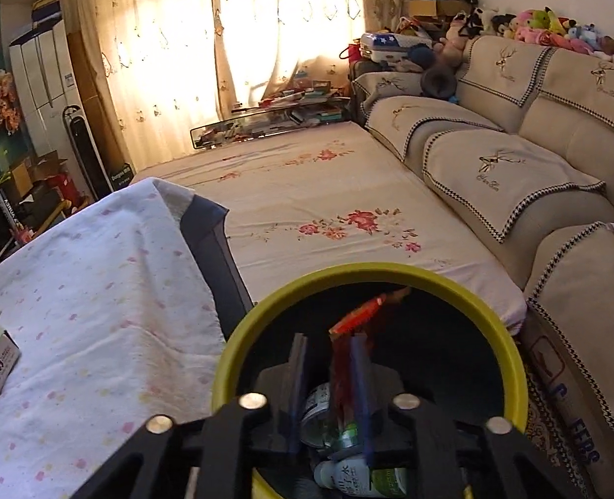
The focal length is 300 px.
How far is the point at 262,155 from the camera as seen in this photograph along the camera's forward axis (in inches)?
72.73

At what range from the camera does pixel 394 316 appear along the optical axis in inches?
11.06

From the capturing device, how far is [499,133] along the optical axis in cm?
102.2

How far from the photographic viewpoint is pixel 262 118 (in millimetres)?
2223

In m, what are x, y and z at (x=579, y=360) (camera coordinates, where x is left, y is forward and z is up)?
(-0.635, 0.456, -0.250)

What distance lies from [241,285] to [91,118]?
2.45m

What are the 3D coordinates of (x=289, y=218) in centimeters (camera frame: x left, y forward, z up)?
(7.1, 122.4, 12.7)

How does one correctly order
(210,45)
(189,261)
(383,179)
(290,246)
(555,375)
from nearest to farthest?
1. (189,261)
2. (555,375)
3. (290,246)
4. (383,179)
5. (210,45)

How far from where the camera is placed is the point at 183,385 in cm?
21.0

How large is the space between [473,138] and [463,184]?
23.1cm

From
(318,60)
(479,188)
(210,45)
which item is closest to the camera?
(479,188)

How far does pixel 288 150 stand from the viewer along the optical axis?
1.85 meters

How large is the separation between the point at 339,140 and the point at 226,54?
4.220 ft

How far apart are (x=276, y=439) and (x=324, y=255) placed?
0.95 meters

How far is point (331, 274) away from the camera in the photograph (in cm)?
26.9

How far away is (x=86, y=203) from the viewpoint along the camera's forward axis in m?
1.86

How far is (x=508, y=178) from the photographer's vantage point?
770 millimetres

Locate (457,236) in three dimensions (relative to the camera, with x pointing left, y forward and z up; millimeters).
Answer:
(-533, 989, 51)

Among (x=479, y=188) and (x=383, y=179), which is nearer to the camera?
(x=479, y=188)

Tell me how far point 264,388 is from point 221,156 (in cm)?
210.9

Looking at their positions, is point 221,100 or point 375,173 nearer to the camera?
point 375,173

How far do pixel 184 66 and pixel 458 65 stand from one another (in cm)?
210.5

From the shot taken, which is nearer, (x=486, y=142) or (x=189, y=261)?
(x=189, y=261)
